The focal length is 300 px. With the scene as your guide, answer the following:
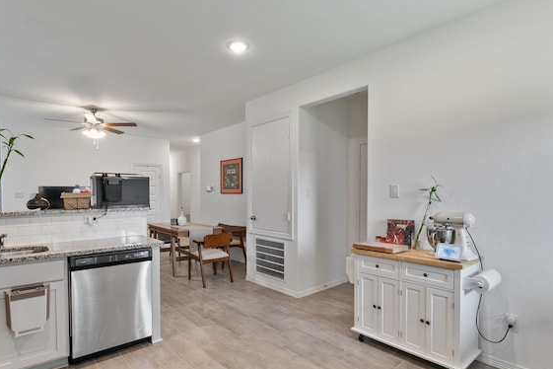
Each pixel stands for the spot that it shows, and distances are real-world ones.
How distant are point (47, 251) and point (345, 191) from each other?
3.51m

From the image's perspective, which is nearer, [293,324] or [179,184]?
[293,324]

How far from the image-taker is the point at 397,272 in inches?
92.9

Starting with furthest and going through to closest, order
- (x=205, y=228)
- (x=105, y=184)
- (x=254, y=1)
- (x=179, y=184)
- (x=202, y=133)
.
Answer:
(x=179, y=184) > (x=202, y=133) > (x=205, y=228) > (x=105, y=184) > (x=254, y=1)

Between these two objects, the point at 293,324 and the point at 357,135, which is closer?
the point at 293,324

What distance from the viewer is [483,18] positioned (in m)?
2.31

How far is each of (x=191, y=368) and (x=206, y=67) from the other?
2895 millimetres

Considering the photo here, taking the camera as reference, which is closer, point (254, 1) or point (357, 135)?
point (254, 1)

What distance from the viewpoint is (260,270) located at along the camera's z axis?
4.31 m

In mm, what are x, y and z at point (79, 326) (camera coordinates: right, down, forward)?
(-1512, 1086, 2235)

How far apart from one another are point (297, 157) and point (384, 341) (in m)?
2.18

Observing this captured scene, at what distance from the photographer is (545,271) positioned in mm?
2030

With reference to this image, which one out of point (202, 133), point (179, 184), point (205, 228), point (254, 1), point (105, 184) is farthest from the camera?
point (179, 184)

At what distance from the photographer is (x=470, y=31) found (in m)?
2.37

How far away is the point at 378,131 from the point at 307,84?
3.84 feet

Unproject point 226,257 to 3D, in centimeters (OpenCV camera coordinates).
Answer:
(-74, 107, 433)

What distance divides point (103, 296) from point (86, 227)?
745 mm

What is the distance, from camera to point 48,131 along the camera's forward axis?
6.03 m

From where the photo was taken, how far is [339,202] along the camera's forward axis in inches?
168

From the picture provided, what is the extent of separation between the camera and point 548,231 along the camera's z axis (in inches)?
79.6

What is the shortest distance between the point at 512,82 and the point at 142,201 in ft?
10.9

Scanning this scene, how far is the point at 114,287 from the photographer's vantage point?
238 centimetres

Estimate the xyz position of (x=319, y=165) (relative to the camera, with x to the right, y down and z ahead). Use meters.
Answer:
(0.58, -0.25, 3.98)
